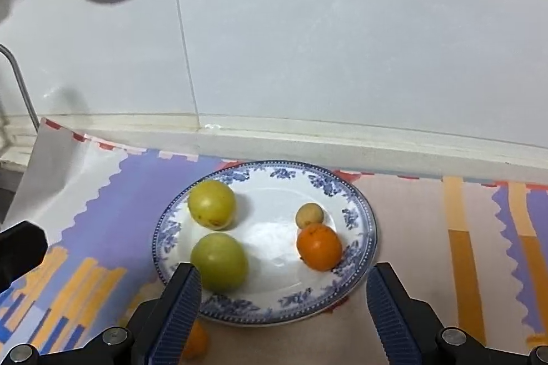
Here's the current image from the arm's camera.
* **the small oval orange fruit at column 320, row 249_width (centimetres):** 3.6
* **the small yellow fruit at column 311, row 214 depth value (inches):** 12.8
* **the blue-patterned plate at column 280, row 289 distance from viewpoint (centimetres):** 27.8
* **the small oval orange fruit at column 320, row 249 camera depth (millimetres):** 277
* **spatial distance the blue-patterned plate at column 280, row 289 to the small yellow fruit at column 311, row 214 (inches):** 3.2
